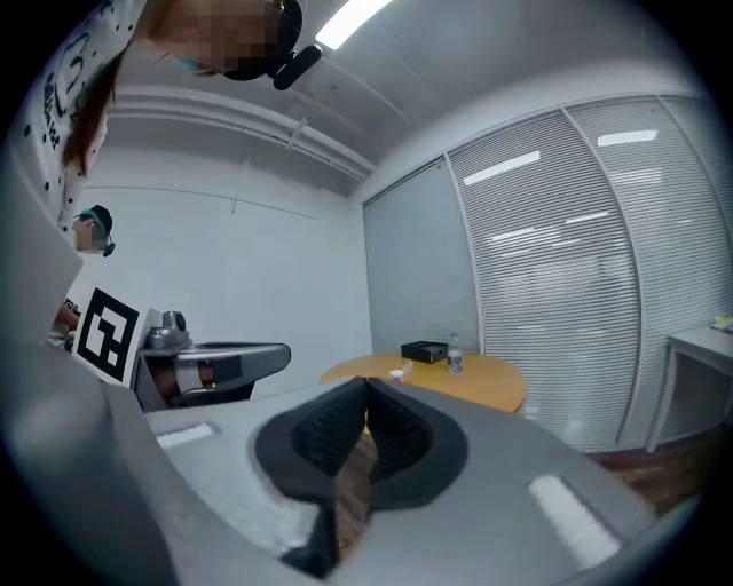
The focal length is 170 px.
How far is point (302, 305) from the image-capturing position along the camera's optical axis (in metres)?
1.570

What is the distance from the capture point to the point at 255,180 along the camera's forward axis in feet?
4.585

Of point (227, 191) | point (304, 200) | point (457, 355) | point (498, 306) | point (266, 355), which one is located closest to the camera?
point (266, 355)

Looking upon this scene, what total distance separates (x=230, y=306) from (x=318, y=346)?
86.6 centimetres

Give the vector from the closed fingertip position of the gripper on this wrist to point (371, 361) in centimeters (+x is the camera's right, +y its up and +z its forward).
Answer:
(2.8, -40.9, 97.3)

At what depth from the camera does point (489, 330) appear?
3.326ft

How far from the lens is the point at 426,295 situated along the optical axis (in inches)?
54.62

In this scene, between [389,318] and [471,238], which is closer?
[471,238]

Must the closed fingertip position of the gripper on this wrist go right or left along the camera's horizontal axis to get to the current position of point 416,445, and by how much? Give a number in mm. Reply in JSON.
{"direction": "right", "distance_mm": 27}

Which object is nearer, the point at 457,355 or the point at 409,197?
the point at 457,355

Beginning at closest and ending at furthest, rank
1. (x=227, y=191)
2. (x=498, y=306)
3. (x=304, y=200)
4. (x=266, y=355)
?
(x=266, y=355) → (x=498, y=306) → (x=227, y=191) → (x=304, y=200)

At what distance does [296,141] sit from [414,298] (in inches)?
74.14

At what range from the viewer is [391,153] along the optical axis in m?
1.660

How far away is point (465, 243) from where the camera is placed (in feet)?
3.793

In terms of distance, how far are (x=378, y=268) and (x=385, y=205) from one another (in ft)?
2.266

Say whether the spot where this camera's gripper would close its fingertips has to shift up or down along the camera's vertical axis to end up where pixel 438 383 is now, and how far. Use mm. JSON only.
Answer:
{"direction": "down", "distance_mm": 349}

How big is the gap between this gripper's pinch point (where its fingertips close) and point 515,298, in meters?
1.231

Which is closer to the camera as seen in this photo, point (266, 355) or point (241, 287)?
point (266, 355)

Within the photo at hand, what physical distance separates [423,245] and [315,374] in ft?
5.101

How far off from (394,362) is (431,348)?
26.2 cm

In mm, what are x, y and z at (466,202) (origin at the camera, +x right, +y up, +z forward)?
(749, 677, 1129)

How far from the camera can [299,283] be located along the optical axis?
1582 mm

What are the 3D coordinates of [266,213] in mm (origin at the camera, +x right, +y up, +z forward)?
(-990, 749, 1452)

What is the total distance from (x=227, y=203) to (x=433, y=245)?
186.9cm

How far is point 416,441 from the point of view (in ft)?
0.185

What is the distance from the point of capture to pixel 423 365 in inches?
36.01

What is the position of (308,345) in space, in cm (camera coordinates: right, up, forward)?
(-56.5, -51.6, 154.3)
